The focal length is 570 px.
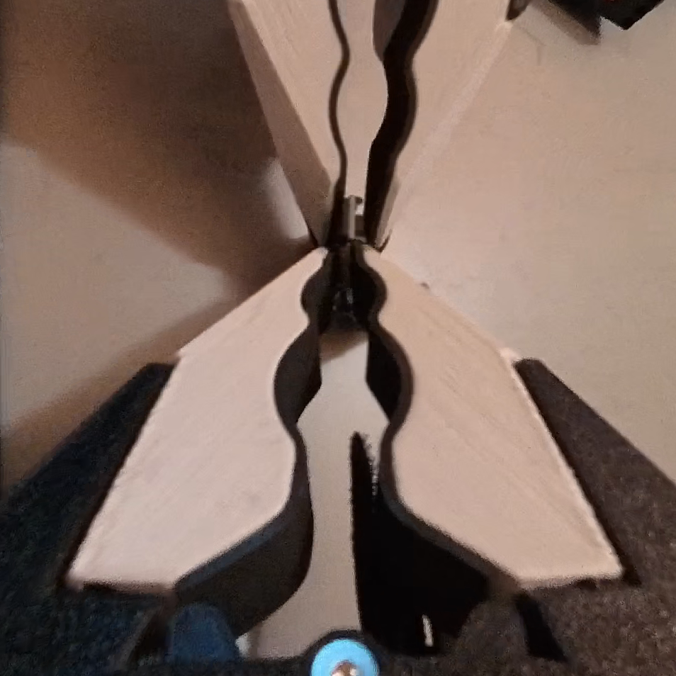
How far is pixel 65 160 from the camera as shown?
0.151 metres

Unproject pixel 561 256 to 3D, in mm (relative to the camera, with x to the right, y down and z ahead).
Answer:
(93, -34, 234)

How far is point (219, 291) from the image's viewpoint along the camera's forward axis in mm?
164

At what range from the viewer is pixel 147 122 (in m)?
0.163

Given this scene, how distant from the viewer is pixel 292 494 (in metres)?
0.074

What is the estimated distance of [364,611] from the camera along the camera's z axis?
0.166m

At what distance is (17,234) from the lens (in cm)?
14.2

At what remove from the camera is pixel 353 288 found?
0.127 m

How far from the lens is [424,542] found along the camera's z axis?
6.9cm

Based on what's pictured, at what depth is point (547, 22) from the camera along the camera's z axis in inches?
10.27
